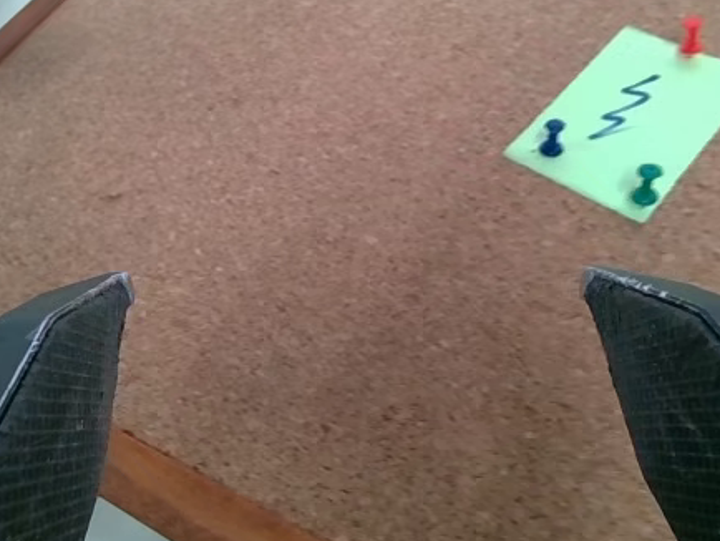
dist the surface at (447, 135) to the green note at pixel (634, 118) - 64mm
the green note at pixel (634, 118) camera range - 231mm
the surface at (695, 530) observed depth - 80mm
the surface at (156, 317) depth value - 223mm
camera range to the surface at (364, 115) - 254mm
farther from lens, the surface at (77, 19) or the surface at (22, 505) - the surface at (77, 19)
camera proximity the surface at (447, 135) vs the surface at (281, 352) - the surface at (281, 352)
